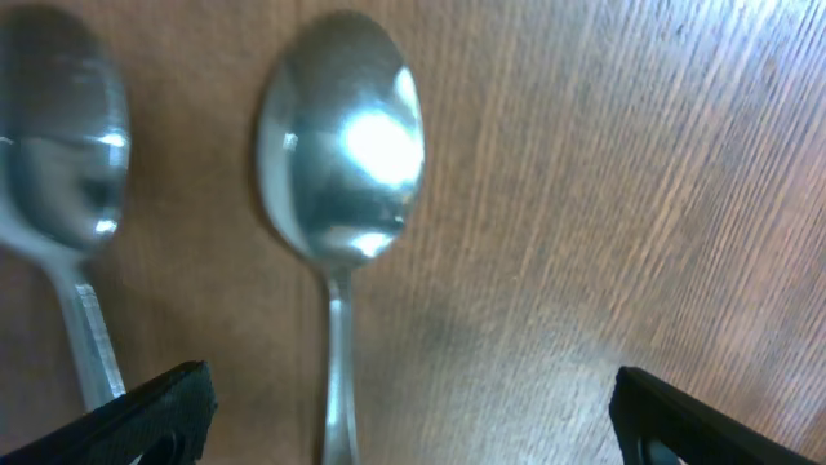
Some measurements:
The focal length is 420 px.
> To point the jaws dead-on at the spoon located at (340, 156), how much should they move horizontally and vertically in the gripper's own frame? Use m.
Move the gripper 0.019 m left and 0.042 m up.
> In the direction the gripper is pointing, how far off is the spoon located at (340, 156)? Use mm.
Roughly 39 mm.
